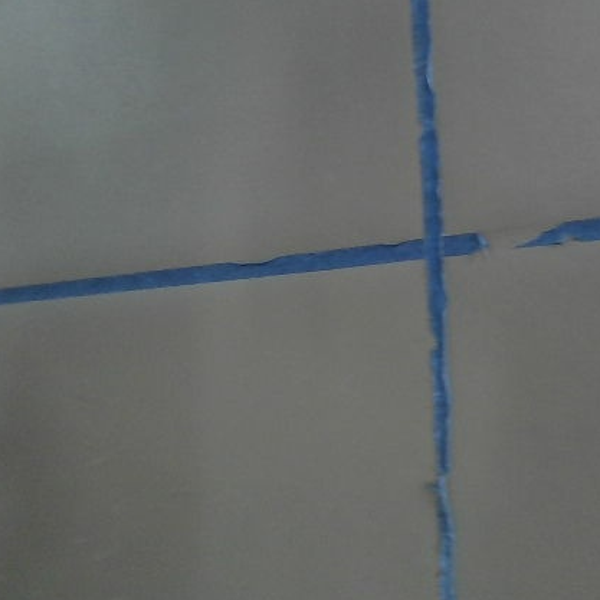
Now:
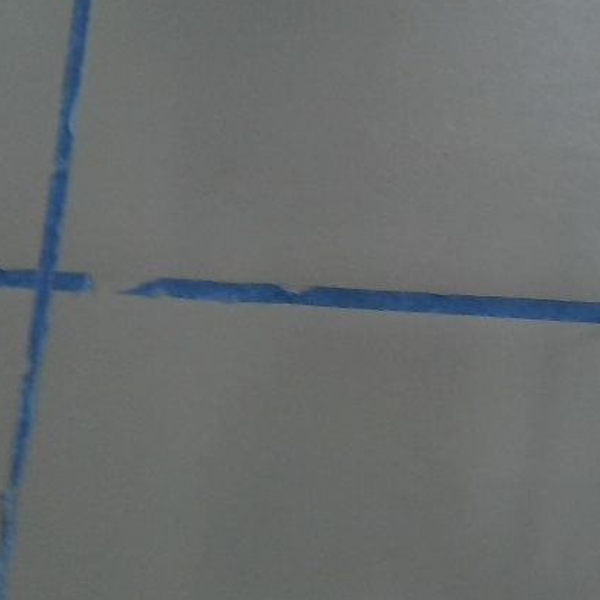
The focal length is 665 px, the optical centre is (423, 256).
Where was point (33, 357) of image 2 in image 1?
[438, 331]
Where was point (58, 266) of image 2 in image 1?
[446, 231]
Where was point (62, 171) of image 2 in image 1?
[430, 132]
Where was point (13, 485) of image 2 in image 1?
[443, 471]
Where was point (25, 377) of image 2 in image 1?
[433, 353]
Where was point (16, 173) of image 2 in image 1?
[382, 144]
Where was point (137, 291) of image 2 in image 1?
[540, 241]
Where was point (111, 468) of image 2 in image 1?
[551, 441]
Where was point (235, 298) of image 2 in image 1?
out of view
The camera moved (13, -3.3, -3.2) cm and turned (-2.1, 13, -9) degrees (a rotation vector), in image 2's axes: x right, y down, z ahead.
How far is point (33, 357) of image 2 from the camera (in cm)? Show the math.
In image 1: (438, 331)
Lens distortion: small
With the camera's turn undone = (438, 331) rotated by (2.1, -13, 9) degrees = (276, 297)
Parallax in x = 276 − 33 = 243 px
Pixels from centre = 276 − 423 = -147 px
Depth = (focal length × move right − pixels from centre × move ahead) ÷ parallax = (665 × 13 − (-147) × (-3.2)) ÷ 243 = (8645 − 470.4) ÷ 243 = 8174.6 ÷ 243 = 33.6 cm
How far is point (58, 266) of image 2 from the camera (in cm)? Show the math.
In image 1: (446, 231)
Lens distortion: small
With the camera's turn undone = (446, 231) rotated by (2.1, -13, 9) degrees = (300, 198)
Parallax in x = 300 − 58 = 242 px
Pixels from centre = 300 − 423 = -123 px
Depth = (focal length × move right − pixels from centre × move ahead) ÷ parallax = (665 × 13 − (-123) × (-3.2)) ÷ 242 = (8645 − 393.6) ÷ 242 = 8251.4 ÷ 242 = 34.1 cm
